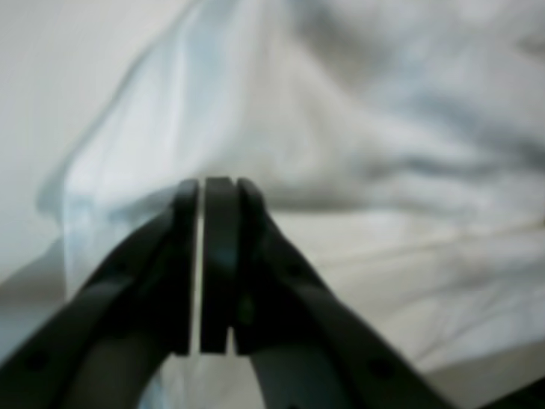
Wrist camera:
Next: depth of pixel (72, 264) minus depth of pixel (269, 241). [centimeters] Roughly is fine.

about 4 cm

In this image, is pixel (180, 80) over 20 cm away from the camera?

no

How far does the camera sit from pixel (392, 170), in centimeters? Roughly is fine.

about 18 cm

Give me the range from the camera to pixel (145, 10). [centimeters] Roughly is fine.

about 14 cm

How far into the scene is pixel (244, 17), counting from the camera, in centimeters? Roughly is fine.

about 16 cm

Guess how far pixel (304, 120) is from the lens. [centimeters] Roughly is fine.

about 16 cm

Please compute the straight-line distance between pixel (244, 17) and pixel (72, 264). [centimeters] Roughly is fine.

about 11 cm

